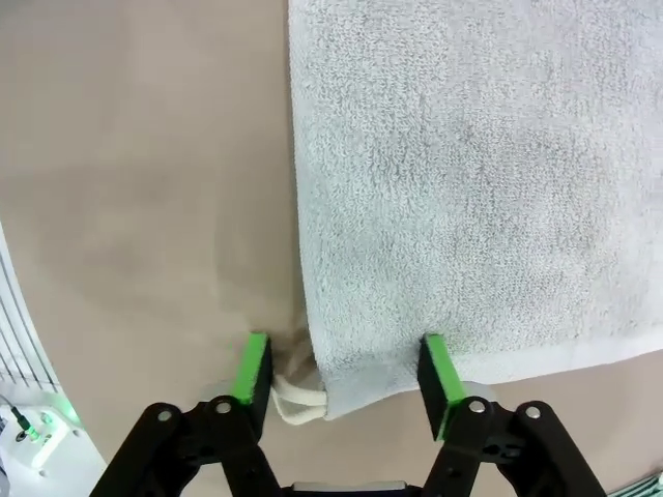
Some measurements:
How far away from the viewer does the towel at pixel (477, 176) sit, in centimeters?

12.2 cm

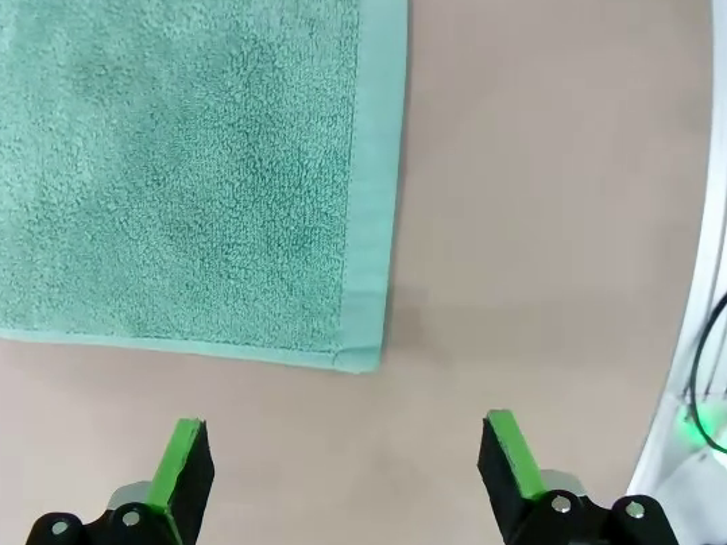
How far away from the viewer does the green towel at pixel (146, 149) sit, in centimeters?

19.3 cm

